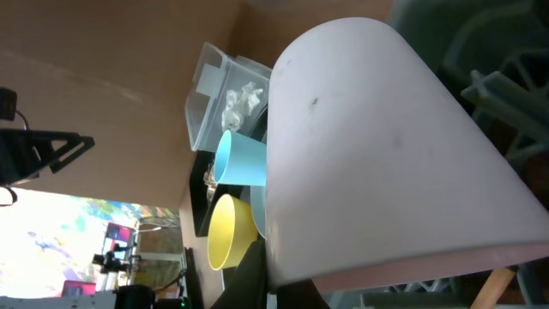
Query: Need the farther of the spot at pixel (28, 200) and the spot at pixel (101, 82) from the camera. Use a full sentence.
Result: Seen from the camera, of the spot at pixel (28, 200) and the spot at pixel (101, 82) the further one is the spot at pixel (28, 200).
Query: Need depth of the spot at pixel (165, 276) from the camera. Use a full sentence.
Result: The spot at pixel (165, 276) lies at roughly 2.368 m from the camera.
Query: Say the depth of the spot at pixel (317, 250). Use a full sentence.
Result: Relative to the camera, the spot at pixel (317, 250) sits at a depth of 0.067 m.
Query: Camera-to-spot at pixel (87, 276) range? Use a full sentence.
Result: The spot at pixel (87, 276) appears at a camera distance of 2.455 m.
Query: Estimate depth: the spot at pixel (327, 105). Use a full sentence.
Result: Along the camera's viewing axis, the spot at pixel (327, 105) is 0.088 m out.
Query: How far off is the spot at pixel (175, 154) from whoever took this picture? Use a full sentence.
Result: The camera depth at the spot at pixel (175, 154) is 1.014 m.
